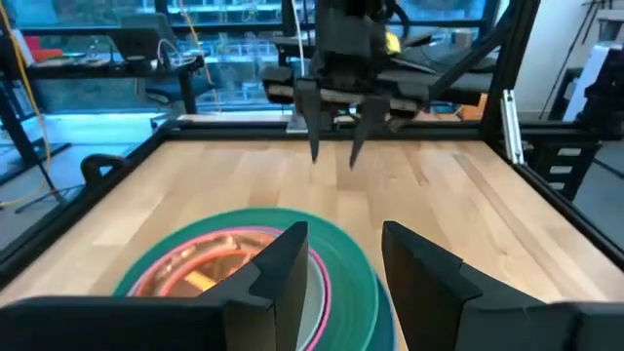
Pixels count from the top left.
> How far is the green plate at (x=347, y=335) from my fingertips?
Estimated at 20.6 cm.
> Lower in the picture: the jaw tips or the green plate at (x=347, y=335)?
In the picture, the green plate at (x=347, y=335) appears lower than the jaw tips.
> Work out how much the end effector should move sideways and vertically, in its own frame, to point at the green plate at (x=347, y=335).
Move 1.8 cm right and 16.9 cm down.
